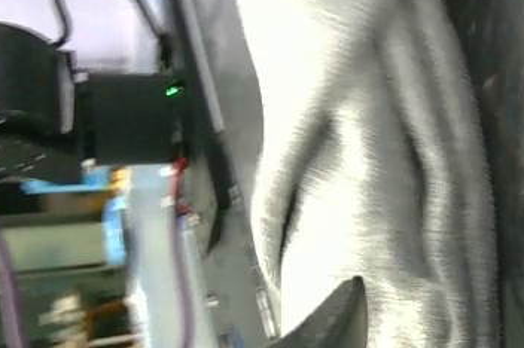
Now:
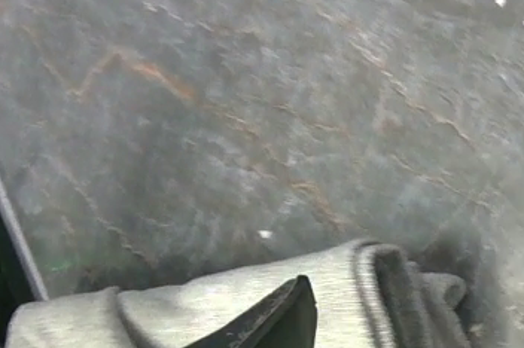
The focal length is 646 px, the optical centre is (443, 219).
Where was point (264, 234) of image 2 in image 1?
hidden
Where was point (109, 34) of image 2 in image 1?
out of view
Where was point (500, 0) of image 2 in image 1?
out of view
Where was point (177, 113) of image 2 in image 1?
out of view
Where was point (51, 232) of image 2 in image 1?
[219, 49]
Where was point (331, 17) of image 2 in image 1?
out of view
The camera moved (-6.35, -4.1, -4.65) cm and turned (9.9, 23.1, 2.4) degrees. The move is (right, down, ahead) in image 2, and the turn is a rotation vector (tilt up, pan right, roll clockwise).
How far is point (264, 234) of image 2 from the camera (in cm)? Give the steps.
Match in image 1: hidden, so can't triangulate
Depth ~ 26.3 cm
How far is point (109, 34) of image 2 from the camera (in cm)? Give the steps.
Match in image 1: out of view, so can't triangulate
Depth ~ 33.6 cm
